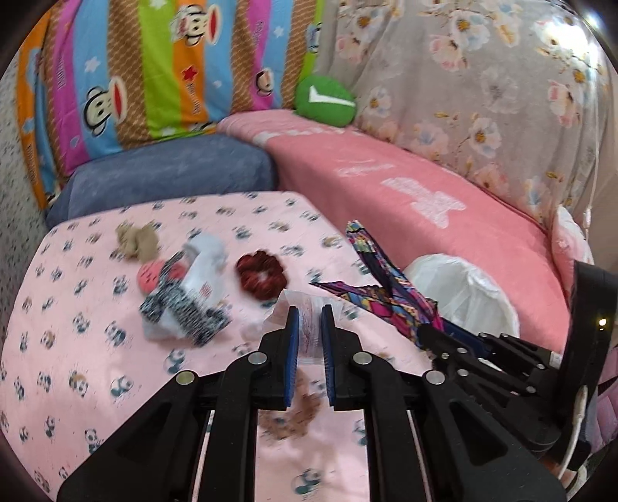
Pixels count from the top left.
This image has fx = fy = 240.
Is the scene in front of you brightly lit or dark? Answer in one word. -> Bright
Which is closer to where the photo was taken from, the maroon scrunchie at (261, 274) or the point at (404, 189)? -> the maroon scrunchie at (261, 274)
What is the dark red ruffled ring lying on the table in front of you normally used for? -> It is a scrunchie, normally used for tying back hair.
Distance of the point at (134, 336) from camera < 6 inches? Yes or no? -> no
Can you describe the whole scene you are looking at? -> I see a table with a pale pink cloth printed with small panda-like figures, holding some scrunchies, crumpled see-through plastic and other small items. My black gripper is in the foreground, with a colourful patterned cloth item near its right side. Behind the table are a pink-covered surface like a bed or sofa, a blue cushioned piece, a floral curtain and a bright striped fabric with cartoon monkey faces.
